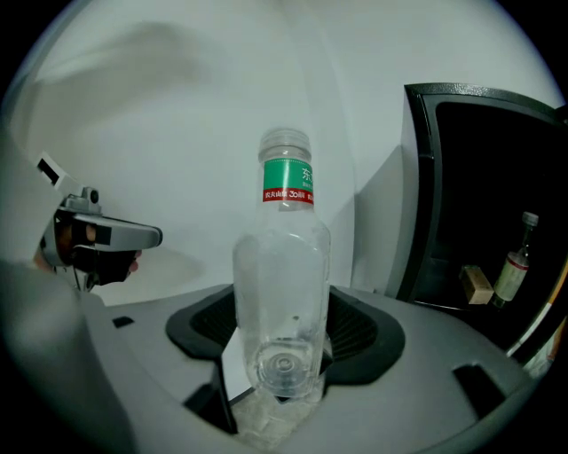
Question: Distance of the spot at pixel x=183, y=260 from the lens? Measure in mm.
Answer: About 246 mm.

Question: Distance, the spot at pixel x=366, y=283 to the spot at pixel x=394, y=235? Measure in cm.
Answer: About 28.2 cm.

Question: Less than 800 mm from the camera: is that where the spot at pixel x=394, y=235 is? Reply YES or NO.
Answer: YES.

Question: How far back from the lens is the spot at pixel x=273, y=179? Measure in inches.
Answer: About 3.1 in.

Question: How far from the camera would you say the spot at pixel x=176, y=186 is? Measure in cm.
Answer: About 22.5 cm.

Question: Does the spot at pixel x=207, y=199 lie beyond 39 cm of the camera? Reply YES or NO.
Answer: NO.

